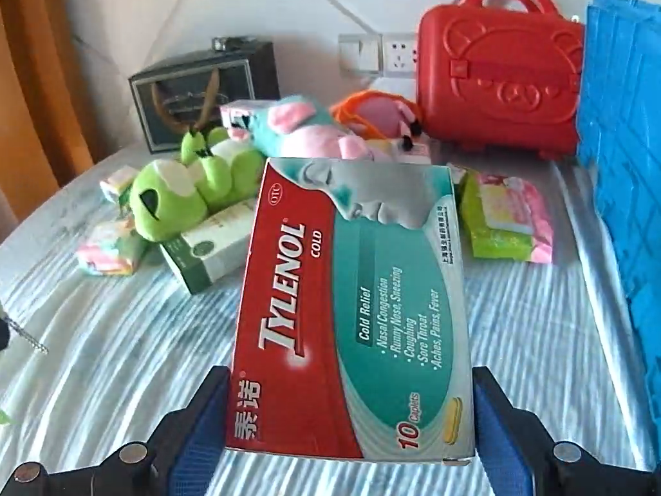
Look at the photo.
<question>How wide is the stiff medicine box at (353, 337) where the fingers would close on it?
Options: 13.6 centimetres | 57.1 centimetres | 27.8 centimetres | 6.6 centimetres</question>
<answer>6.6 centimetres</answer>
